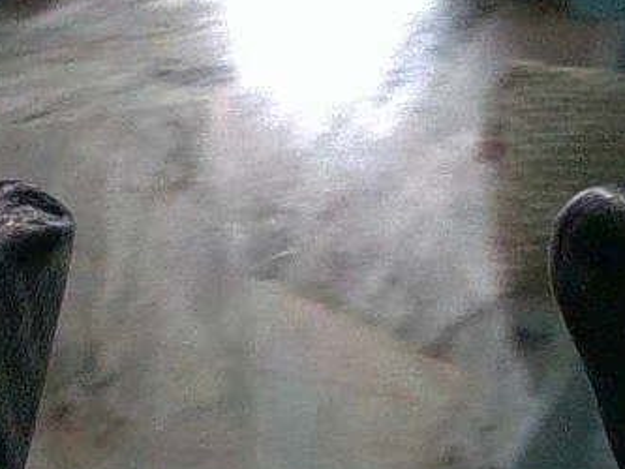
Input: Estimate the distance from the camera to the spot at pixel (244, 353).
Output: about 105.0 cm
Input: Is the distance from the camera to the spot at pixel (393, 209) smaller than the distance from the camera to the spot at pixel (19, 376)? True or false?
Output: false
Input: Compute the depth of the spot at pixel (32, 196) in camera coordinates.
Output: about 9.4 cm
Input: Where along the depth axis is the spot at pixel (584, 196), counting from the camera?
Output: about 9.9 cm
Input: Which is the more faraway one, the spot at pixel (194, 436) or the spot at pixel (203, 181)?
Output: the spot at pixel (203, 181)
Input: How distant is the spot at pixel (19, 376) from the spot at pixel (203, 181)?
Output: about 121.8 cm
